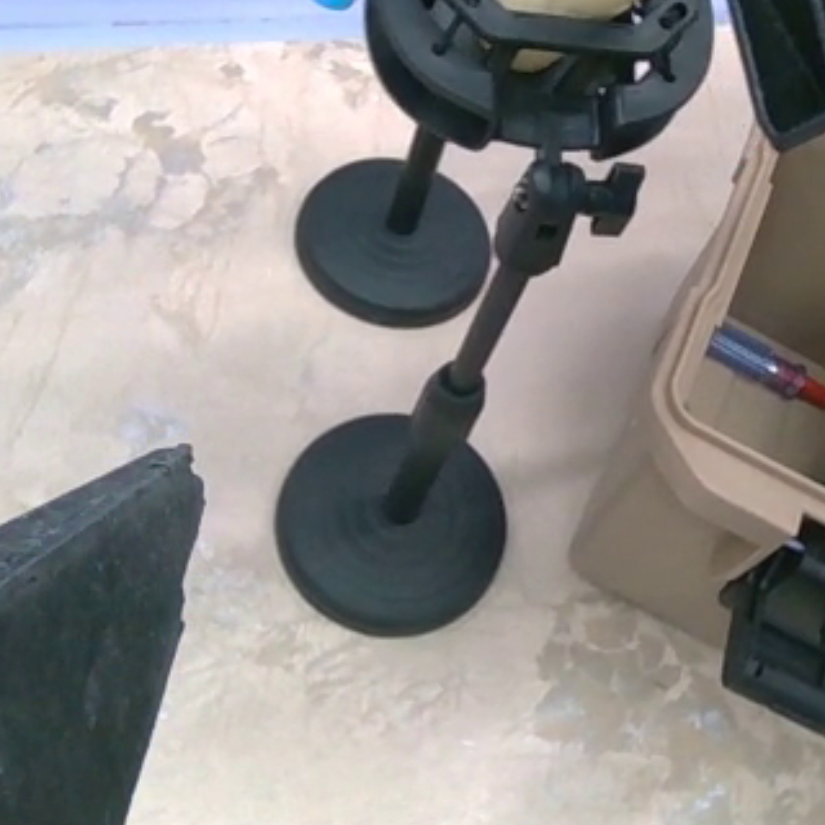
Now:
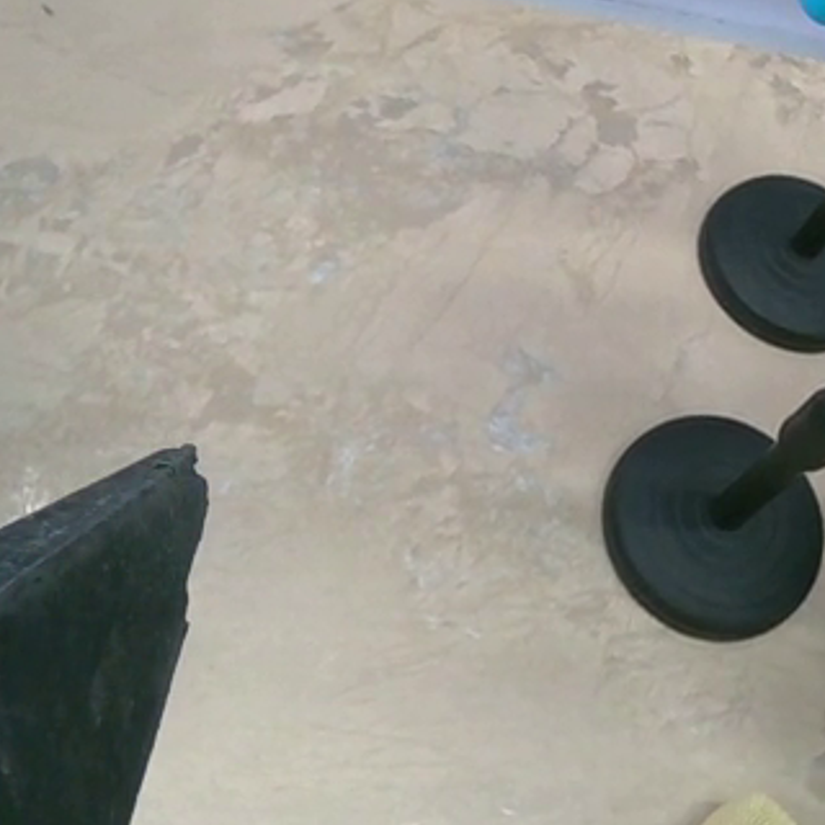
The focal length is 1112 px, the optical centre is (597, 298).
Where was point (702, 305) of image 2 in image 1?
[316, 310]
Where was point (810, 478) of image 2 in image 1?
[474, 448]
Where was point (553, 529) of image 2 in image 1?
[217, 580]
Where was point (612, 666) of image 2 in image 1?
[316, 693]
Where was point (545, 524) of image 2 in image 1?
[208, 578]
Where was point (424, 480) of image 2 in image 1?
hidden
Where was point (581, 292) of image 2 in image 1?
[185, 333]
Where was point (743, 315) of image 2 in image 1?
[360, 308]
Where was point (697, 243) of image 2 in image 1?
[295, 250]
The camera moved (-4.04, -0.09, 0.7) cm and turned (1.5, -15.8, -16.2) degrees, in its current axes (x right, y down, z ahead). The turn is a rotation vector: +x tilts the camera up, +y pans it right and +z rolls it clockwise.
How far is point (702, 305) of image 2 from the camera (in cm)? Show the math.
Same point in image 1: (316, 310)
Lens distortion: small
With the camera's turn undone = (316, 310) rotated by (-1.5, 15.8, 16.2) degrees = (628, 304)
Shift in x = 628 - 702 = -74 px
Pixels from centre = 628 - 597 = 31 px
Depth = (focal length · move right - pixels from centre · move ahead) / shift = (1112 · (-4.04) - 31 · 0.7) / (-74) = (-4492.48 - 21.7) / (-74) = -4514.18 / (-74) = 61.0 cm
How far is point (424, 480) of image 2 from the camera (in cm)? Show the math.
Same point in image 1: hidden, so can't triangulate
Estimated depth ≈ 51.4 cm
